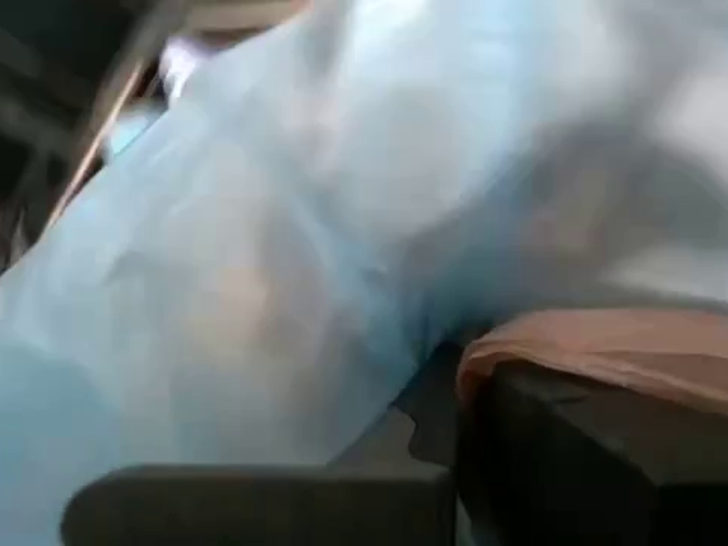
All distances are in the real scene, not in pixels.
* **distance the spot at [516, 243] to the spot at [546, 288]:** 12 mm
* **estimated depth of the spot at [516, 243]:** 104 mm
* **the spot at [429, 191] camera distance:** 111 mm
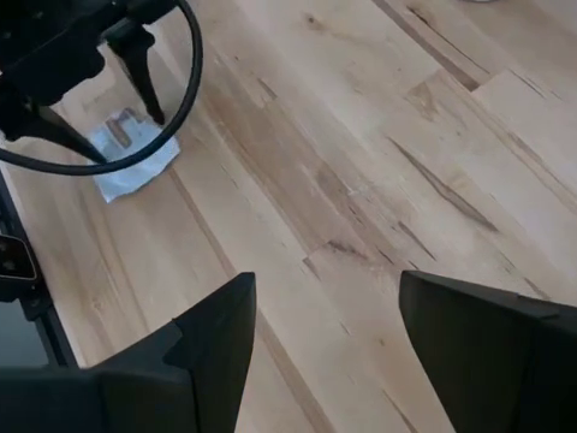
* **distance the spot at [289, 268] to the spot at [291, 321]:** 38 mm
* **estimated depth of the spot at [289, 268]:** 284 mm
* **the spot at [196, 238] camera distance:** 306 mm
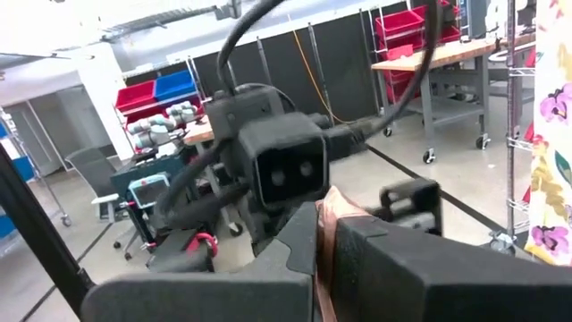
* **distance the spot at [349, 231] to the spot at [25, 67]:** 6136 mm
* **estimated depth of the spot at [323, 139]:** 179 mm
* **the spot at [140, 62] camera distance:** 4504 mm
